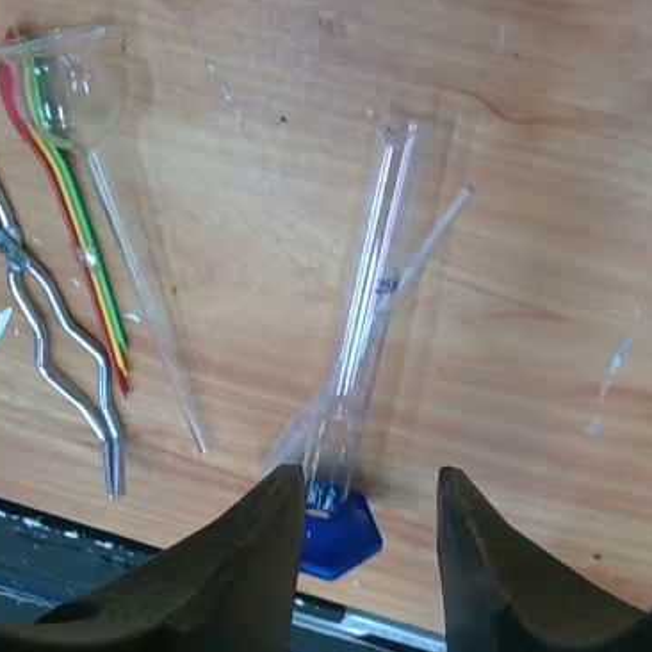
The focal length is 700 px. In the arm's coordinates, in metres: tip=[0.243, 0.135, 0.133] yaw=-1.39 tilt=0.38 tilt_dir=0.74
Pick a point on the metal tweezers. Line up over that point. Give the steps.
Metal tweezers: at (2, 230)
Spot straight below the gripper: (448, 279)
Gap right in the picture ≈ -0.177 m
Gap up in the picture ≈ 0.007 m
Picture right, in the arm's axes = (cos(yaw), sin(yaw)) = (cos(-1.39), sin(-1.39)) = (0.180, -0.984)
Picture up, in the arm's axes = (-sin(yaw), cos(yaw)) = (0.984, 0.180)
Move = gap right × picture right + gap up × picture up = -0.177 × (0.180, -0.984) + 0.007 × (0.984, 0.180) = (-0.025, 0.175) m
Goal = tip + move = (0.243, 0.135) + (-0.025, 0.175) = (0.218, 0.310) m
Distance to move = √((-0.025)² + 0.175²) = 0.177 m
Lined up to begin with (within 0.02 m)? 0.177 ≥ 0.02, so no
